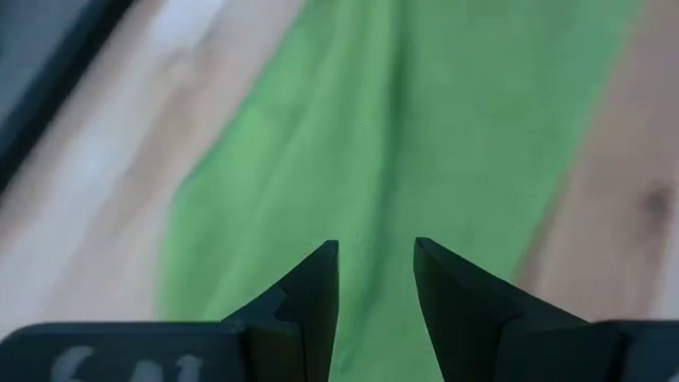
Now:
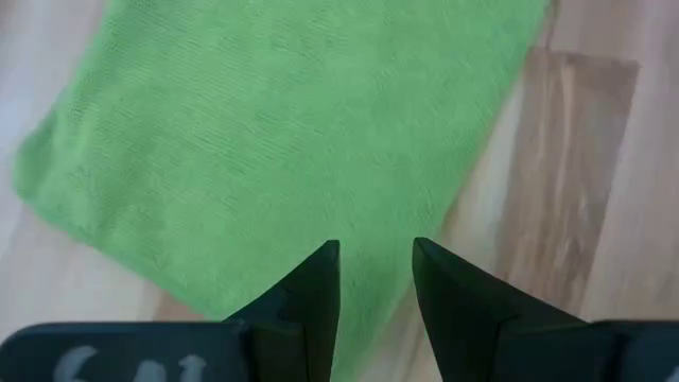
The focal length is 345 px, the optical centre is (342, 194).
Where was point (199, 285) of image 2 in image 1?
[210, 308]
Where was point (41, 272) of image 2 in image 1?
[89, 283]
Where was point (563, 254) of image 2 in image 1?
hidden
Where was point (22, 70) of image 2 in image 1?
[107, 125]
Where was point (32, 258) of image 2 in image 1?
[84, 271]
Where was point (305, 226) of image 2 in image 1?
hidden
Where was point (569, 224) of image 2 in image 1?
hidden
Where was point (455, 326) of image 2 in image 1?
on the gripper
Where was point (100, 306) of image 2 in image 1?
[129, 316]
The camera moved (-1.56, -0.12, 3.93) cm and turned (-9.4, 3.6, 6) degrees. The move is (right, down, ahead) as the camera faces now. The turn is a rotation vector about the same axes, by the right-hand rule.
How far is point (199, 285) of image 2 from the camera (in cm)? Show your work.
Match in image 1: (210, 308)
Lens distortion: small
With the camera's turn undone = (210, 308) rotated by (9.4, -3.6, -6) degrees = (200, 264)
Parallax in y = 264 - 285 = -21 px
Pixels from centre = 264 - 194 = 70 px
Depth = (focal length × move down - pixels from centre × move ahead) / parallax = (345 × (-0.12) - 70 × 3.93) / (-21) = (-41.4 - 275.1) / (-21) = -316.5 / (-21) = 15.1 cm
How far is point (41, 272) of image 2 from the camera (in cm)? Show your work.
Match in image 1: (89, 283)
Lens distortion: small
With the camera's turn undone = (89, 283) rotated by (9.4, -3.6, -6) degrees = (72, 255)
Parallax in x = 72 - 41 = 31 px
Pixels from centre = 72 - 342 = -270 px
Depth = (focal length × move right - pixels from centre × move ahead) / parallax = (345 × (-1.56) - (-270) × 3.93) / 31 = (-538.2 - (-1061.1)) / 31 = 522.9 / 31 = 16.9 cm
